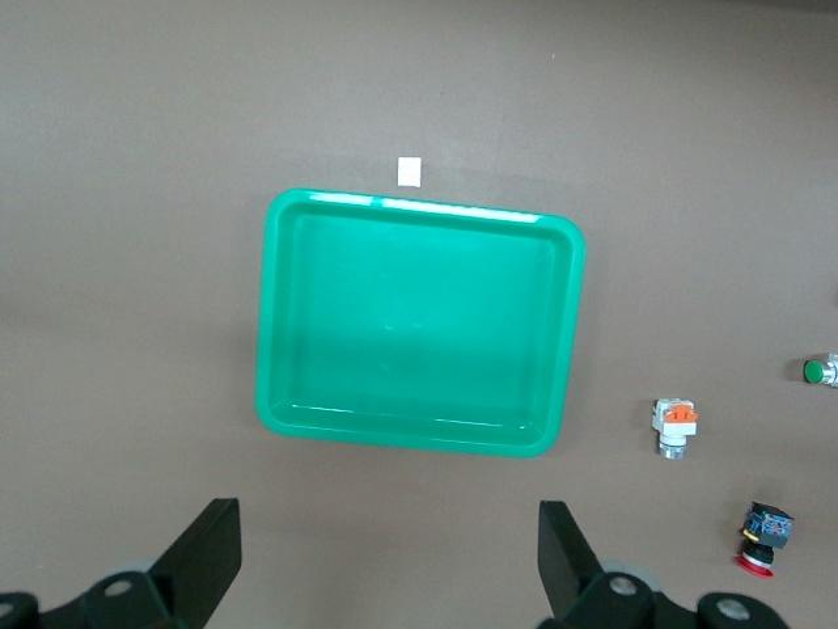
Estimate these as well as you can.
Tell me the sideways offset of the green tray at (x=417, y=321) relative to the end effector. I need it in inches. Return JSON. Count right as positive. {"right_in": 0.1}
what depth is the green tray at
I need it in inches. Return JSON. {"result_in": 22.4}
